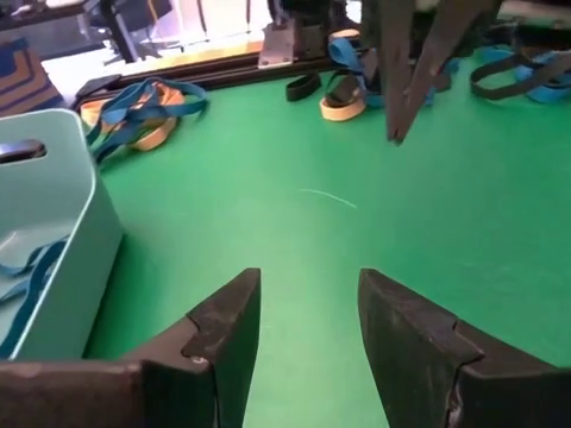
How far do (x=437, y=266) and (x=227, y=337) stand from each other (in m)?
0.26

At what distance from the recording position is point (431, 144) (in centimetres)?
39.1

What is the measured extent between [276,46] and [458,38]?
17.12 inches

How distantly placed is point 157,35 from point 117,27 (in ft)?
1.74

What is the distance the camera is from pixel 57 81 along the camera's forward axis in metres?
2.73

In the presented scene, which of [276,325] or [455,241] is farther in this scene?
[455,241]

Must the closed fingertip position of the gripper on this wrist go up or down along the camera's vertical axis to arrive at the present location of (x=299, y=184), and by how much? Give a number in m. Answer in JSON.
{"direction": "up", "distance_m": 0.049}

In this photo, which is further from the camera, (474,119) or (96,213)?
(474,119)

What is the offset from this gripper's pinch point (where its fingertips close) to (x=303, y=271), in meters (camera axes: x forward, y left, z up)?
(0.194, -0.007, -0.025)

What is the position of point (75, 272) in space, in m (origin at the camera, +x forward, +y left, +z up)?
(0.265, 0.147, -0.041)

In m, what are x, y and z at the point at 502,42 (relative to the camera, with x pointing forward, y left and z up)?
(0.496, -0.277, 0.220)

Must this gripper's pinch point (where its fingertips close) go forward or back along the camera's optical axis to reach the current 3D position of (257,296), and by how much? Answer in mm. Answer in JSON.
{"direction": "back", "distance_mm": 20}

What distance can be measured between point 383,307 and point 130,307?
0.878 ft

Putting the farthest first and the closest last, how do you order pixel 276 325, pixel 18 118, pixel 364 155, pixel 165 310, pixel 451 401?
pixel 364 155 → pixel 18 118 → pixel 165 310 → pixel 276 325 → pixel 451 401

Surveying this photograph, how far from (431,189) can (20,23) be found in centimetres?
190.0

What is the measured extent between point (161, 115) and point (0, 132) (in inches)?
7.54

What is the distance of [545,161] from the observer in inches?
13.65

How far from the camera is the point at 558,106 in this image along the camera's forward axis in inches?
15.73

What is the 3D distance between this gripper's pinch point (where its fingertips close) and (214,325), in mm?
46

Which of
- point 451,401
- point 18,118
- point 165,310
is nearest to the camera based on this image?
point 451,401

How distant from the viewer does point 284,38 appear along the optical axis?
59.8 centimetres

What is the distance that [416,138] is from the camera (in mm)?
402

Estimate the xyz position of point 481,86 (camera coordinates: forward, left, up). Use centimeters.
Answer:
(42.9, -21.6, 14.1)

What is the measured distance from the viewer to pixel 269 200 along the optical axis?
0.37 m

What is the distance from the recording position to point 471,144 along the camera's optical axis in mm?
380

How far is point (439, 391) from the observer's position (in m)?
0.07
